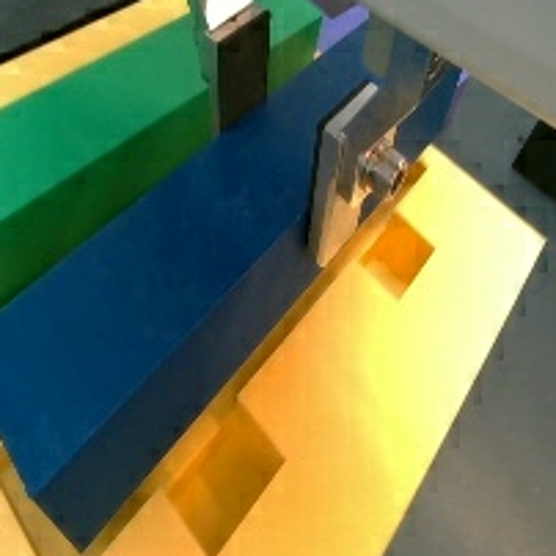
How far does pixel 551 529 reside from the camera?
200 mm

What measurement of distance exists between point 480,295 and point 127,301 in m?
0.145

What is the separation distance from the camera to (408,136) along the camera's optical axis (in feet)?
0.548

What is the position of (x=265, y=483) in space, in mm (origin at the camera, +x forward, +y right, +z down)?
(157, -5, 56)

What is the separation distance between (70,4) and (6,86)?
0.431 feet

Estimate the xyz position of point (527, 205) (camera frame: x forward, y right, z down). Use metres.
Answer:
(0.306, 0.172, -0.038)

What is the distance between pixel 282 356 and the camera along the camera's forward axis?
156 mm

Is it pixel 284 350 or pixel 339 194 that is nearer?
pixel 339 194

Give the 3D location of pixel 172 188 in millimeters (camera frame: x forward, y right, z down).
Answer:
(126, -31, -20)

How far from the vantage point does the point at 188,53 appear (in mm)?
184

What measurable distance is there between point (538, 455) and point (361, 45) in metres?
0.169

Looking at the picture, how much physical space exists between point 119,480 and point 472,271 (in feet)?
0.509

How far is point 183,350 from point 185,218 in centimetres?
3.1

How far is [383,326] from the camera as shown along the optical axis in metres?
0.169

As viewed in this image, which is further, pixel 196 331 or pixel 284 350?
pixel 284 350

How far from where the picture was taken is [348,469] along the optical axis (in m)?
0.141

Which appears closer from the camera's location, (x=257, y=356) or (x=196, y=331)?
(x=196, y=331)

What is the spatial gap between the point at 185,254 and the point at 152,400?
0.030 meters

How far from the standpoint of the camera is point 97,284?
4.20 inches

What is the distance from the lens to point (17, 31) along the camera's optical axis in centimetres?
27.5

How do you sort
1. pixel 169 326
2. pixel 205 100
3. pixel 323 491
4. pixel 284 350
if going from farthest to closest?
pixel 205 100 > pixel 284 350 > pixel 323 491 > pixel 169 326

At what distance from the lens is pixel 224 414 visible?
0.150m

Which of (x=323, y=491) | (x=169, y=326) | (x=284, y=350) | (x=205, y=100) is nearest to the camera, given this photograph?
(x=169, y=326)
